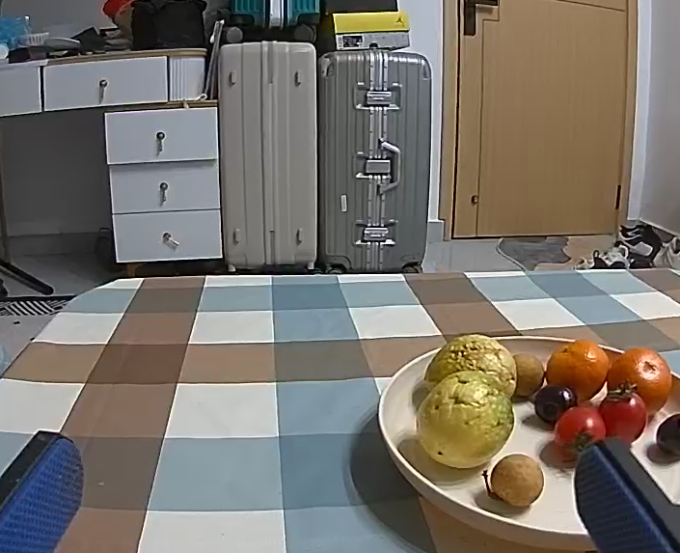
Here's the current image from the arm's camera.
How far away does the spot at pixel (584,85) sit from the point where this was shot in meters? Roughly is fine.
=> Approximately 2.4m.
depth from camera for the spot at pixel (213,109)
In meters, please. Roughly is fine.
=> The camera is 1.7m from the spot at pixel (213,109).
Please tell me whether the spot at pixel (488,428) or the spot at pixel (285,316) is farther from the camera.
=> The spot at pixel (285,316) is the more distant one.
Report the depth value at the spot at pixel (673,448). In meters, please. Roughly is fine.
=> Maybe 0.3m.
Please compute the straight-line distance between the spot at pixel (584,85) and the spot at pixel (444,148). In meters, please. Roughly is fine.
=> Around 0.7m, point to point.
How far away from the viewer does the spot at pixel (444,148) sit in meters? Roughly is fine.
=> It's about 2.4m away.
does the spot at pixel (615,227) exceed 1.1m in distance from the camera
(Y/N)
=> Y
